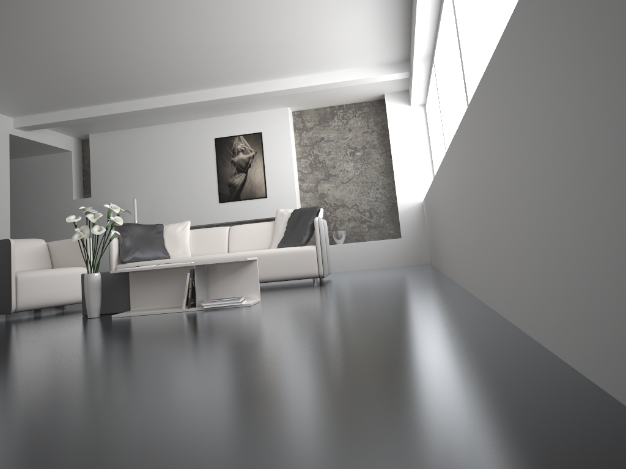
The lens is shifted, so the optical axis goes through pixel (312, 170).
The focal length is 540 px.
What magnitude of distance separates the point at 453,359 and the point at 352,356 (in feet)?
0.99

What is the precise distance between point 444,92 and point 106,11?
336 cm

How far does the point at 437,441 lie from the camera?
851 mm

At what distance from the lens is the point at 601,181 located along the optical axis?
0.92 meters

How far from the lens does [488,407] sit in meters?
1.00

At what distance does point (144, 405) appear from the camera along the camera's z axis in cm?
124

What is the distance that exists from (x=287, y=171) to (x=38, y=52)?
3736 millimetres

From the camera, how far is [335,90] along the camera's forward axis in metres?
7.50

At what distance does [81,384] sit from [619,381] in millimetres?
1371

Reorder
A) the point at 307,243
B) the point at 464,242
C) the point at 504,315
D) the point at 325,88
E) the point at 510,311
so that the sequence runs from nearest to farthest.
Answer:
the point at 510,311 < the point at 504,315 < the point at 464,242 < the point at 307,243 < the point at 325,88

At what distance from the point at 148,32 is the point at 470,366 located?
4.60 m

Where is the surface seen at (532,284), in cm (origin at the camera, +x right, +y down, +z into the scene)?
(62, 32, 151)

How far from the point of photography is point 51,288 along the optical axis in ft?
15.2

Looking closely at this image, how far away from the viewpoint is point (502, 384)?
114 cm

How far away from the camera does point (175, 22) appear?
4.93 m

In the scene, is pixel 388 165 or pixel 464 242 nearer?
pixel 464 242

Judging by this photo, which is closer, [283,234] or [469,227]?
[469,227]

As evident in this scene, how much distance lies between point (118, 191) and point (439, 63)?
532cm

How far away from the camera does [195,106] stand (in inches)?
281

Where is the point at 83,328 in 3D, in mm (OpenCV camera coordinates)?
(-1329, 921, 3116)

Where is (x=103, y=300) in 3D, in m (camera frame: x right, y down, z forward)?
(-1.56, 0.97, 4.00)

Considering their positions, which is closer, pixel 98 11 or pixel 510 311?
pixel 510 311

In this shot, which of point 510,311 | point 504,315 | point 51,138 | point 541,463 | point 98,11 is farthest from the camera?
point 51,138
